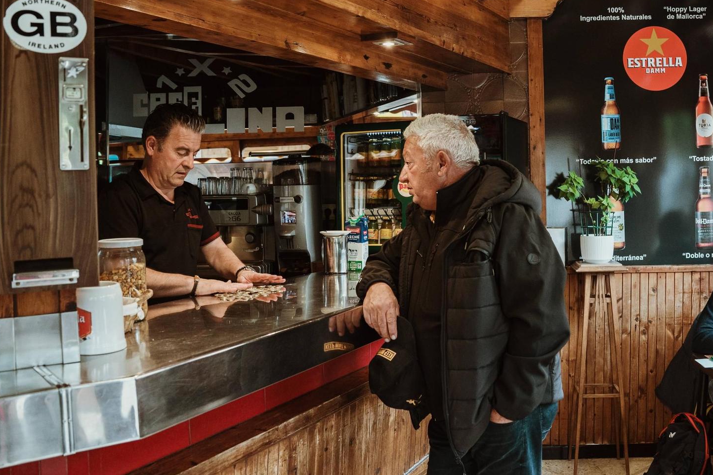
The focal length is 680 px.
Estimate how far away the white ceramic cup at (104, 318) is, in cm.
181.6
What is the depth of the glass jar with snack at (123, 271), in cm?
216.2
